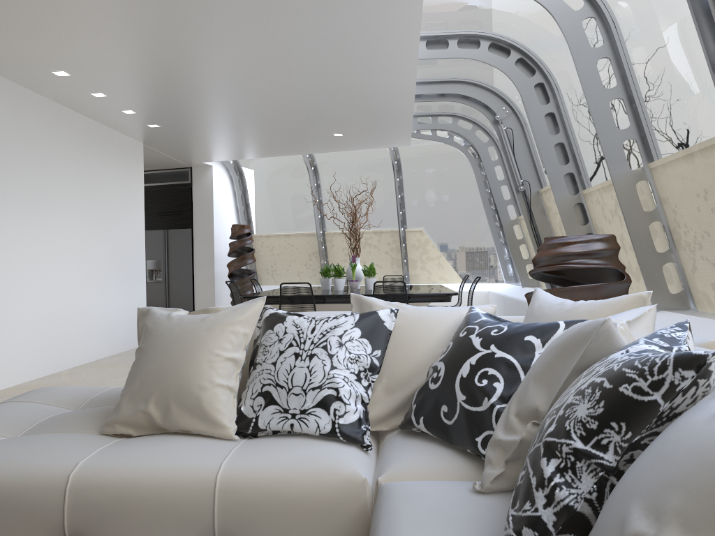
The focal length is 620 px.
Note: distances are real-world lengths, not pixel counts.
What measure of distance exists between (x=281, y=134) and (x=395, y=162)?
281 centimetres

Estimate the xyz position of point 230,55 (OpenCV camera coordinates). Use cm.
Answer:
(-109, -182, 531)

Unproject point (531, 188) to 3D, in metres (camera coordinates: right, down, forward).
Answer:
(2.03, -0.94, 7.25)

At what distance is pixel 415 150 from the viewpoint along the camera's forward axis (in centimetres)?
1056

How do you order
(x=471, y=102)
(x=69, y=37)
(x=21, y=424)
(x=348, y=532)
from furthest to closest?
(x=471, y=102) > (x=69, y=37) > (x=21, y=424) > (x=348, y=532)

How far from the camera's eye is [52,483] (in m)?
1.88

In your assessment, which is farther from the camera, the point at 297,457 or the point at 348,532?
the point at 297,457

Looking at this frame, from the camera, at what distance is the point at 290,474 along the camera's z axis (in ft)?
6.06

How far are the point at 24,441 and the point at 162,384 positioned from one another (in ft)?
1.64

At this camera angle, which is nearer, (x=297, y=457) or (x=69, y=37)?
(x=297, y=457)

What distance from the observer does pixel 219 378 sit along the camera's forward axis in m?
2.22

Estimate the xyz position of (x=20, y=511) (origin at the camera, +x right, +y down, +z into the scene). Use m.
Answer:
(-1.01, 0.73, 1.86)

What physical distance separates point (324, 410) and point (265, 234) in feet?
32.8

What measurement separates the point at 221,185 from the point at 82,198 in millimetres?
4163

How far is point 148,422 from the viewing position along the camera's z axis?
2.26m

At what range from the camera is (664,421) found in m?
1.03

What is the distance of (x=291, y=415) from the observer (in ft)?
6.97

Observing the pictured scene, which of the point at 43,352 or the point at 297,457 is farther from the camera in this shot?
the point at 43,352

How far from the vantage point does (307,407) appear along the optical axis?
2.11 metres

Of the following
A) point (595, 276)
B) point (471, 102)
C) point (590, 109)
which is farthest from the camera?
point (471, 102)

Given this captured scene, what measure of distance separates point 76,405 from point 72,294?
4.53 m

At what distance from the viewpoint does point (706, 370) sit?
98 centimetres

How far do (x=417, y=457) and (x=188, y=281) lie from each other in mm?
9749
